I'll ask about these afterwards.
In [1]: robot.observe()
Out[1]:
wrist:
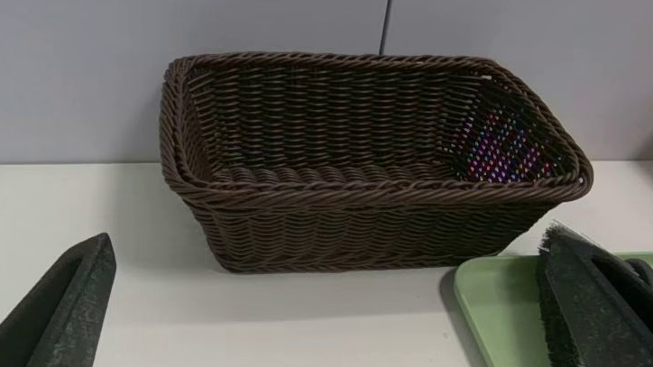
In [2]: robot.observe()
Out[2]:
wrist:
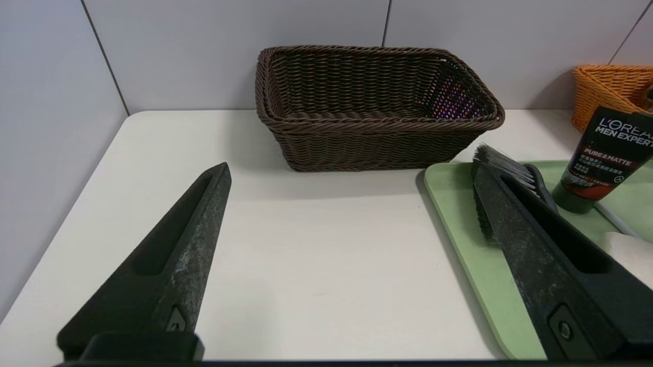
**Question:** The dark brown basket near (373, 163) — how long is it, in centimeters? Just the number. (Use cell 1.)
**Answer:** 29.6

